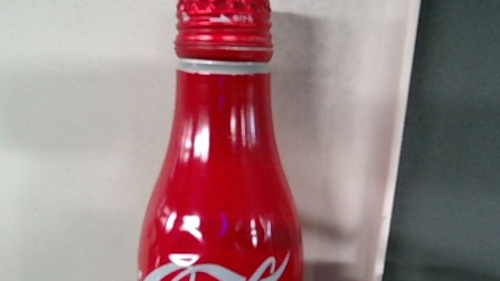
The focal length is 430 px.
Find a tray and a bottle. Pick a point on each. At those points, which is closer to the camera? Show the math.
Tray: pixel (41, 40), depth ≈ 17.0 cm
Bottle: pixel (223, 209), depth ≈ 11.7 cm
Compare the depths: 11.7 < 17.0
Closer to the camera: bottle
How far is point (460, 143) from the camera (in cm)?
16.1
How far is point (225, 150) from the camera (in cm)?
11.8
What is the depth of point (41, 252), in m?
0.187
